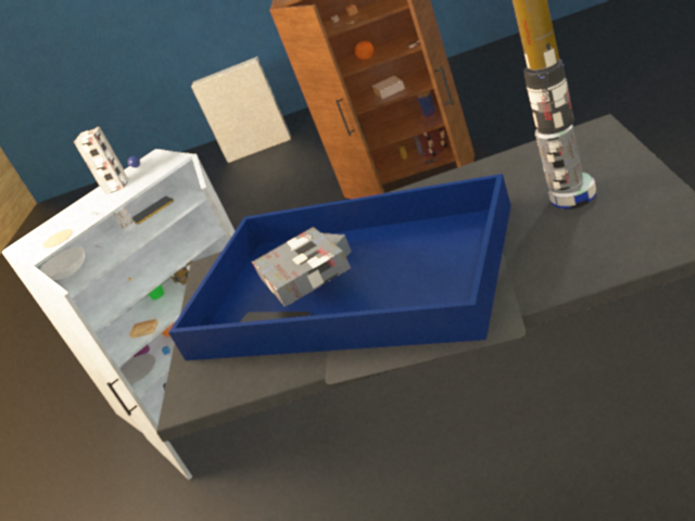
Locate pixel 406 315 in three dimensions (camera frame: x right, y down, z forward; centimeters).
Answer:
(9.7, 9.0, 121.6)

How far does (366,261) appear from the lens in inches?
59.59

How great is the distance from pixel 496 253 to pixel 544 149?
0.217 metres

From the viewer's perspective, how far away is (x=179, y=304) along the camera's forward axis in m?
2.579

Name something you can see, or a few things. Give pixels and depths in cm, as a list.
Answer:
- can (550, 99): 131.2 cm
- box (301, 266): 140.1 cm

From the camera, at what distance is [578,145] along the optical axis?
1607 mm

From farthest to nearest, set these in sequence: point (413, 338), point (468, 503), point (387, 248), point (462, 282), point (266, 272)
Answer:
1. point (468, 503)
2. point (387, 248)
3. point (266, 272)
4. point (462, 282)
5. point (413, 338)

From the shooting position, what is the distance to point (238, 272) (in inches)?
64.57

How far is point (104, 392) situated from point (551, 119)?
6.260 ft

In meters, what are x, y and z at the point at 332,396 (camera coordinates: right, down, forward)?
(-0.048, 0.440, 2.386)

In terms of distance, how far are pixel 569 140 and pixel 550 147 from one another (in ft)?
0.117

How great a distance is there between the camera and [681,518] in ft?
5.485

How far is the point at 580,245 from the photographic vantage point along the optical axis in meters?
1.322

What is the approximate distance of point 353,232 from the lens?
1.626 m

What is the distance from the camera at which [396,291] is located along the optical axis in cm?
139.1

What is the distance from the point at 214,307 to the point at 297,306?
0.195 m

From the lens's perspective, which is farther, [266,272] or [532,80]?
[266,272]

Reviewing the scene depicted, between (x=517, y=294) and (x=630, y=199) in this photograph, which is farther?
(x=630, y=199)
